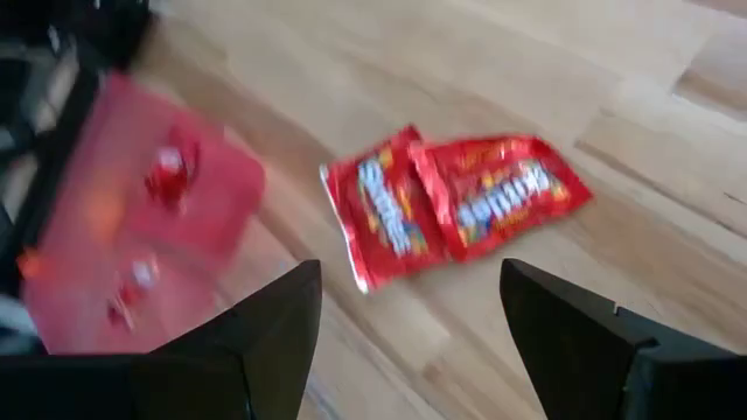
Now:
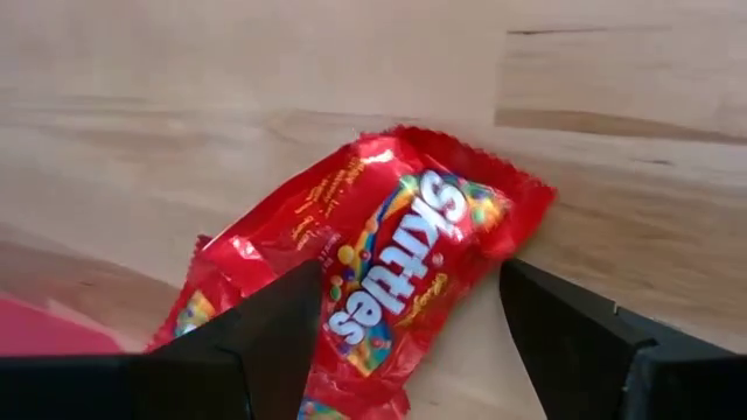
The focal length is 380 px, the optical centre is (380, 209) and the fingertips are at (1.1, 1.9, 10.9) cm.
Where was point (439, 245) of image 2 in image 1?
[532, 197]
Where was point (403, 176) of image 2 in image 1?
[527, 159]
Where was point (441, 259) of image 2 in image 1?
[530, 204]
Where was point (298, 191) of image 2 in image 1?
[474, 146]
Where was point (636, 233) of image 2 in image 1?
[613, 223]
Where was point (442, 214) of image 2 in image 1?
[538, 184]
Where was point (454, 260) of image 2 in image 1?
[535, 208]
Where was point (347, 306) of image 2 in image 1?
[473, 206]
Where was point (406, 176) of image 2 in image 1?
[529, 160]
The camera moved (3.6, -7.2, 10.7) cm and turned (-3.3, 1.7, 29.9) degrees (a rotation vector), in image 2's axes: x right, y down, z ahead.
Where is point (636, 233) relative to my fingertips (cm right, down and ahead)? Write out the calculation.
Match in image 1: (613, 223)
Lens distortion: small
Without the rotation = (613, 223) rotated by (3.3, -1.7, -29.9) degrees = (571, 88)
Parallax in y = 88 − 233 = -145 px
Pixels from centre = 88 − 209 = -121 px
Depth = (focal length × move down − pixels from centre × move ahead) / parallax = (380 × (-7.2) − (-121) × 10.7) / (-145) = (-2736 − (-1294.7)) / (-145) = -1441.3 / (-145) = 9.9 cm
Right of the camera = (x − centre x) × depth / focal length = (636 − 380) × 9.9 / 380 = 6.7 cm
Down from the camera = (y − centre y) × depth / focal length = (233 − 209) × 9.9 / 380 = 0.6 cm
From the fingertips = (right, down, depth) − fingertips = (6.7, 0.6, 9.9) − (1.1, 1.9, 10.9) = (5.6, -1.3, -1.0) cm
Would the fingertips close on that exact spot? no
